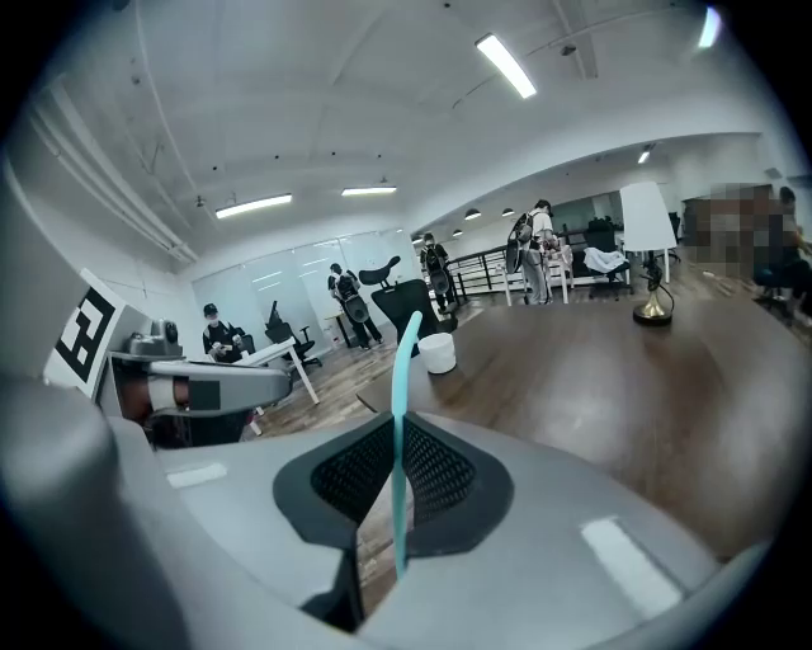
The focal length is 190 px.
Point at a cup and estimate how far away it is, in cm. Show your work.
Location: (438, 354)
Edge pixels: (421, 357), (455, 350)
Size in the image = √((455 − 421)² + (357 − 350)²) = 35 px
Physical size ≈ 9.3 cm
Depth = focal length × physical size / size in the image = 190 × 9.3 / 35 = 50.5 cm
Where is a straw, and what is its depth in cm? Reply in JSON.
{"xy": [402, 381], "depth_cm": 10.5}
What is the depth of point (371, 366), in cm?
251.9
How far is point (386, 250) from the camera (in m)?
4.829
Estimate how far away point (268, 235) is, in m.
3.188
